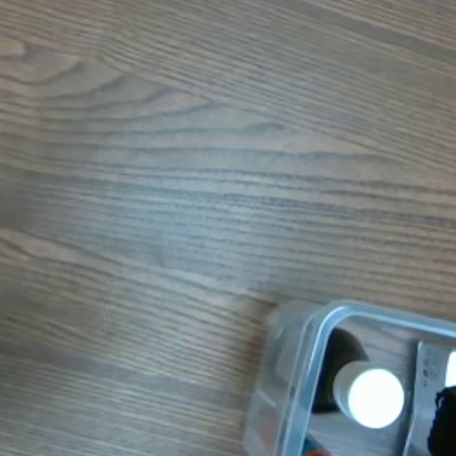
Q: Would the white cap seen at (370, 394) make it through a 0.85 inches-wide passage?
A: no
